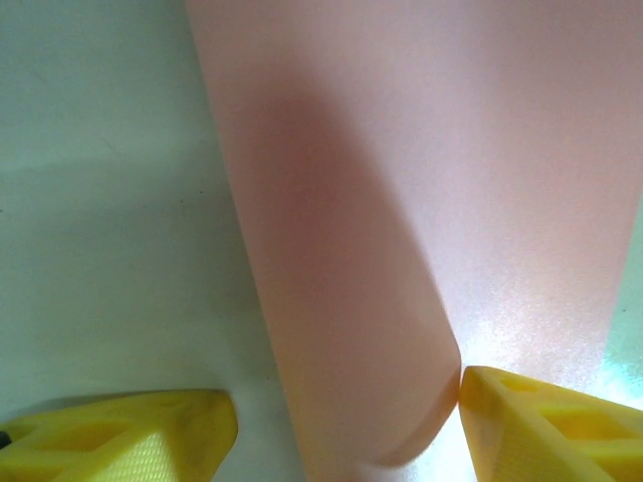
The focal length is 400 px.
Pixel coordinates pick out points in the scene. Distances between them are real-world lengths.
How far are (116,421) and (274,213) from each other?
1.80 inches

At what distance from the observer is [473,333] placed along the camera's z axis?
3.63 inches

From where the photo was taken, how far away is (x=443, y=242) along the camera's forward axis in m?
0.08

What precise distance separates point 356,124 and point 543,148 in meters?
0.04

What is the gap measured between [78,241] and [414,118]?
59 millimetres

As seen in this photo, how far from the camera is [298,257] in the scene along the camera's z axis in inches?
2.90

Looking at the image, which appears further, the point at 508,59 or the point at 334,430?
the point at 334,430

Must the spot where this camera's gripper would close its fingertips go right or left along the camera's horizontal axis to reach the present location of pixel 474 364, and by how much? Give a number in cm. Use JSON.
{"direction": "right", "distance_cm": 3.6}

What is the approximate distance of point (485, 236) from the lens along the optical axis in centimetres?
8.2

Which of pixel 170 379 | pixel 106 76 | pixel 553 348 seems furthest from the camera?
pixel 553 348

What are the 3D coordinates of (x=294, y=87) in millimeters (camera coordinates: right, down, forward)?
(-4, -24, 61)

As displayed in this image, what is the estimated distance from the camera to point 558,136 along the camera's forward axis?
2.99 inches

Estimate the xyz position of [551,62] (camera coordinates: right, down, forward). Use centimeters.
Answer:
(4.1, -3.1, 6.9)

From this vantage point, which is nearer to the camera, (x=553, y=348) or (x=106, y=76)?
(x=106, y=76)

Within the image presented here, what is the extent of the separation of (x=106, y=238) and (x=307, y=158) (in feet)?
0.12

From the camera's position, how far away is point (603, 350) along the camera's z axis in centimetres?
10.7

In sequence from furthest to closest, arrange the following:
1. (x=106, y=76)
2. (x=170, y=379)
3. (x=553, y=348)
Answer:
(x=553, y=348), (x=170, y=379), (x=106, y=76)

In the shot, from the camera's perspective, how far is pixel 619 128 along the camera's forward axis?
0.257ft

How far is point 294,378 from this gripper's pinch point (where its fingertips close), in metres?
0.01

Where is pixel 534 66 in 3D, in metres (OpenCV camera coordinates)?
(0.037, -0.031, 0.069)

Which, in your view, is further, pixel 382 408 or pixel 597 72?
pixel 382 408

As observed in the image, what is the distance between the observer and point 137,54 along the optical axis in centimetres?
5.5

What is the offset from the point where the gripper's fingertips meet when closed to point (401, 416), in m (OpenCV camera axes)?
(0.018, 0.008, 0.002)

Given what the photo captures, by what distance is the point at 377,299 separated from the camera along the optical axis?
0.267ft

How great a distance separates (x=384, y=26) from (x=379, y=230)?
34 mm

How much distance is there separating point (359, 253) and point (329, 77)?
0.03 metres

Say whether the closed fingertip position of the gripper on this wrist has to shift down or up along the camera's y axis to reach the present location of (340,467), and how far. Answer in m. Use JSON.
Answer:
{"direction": "down", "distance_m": 0.022}
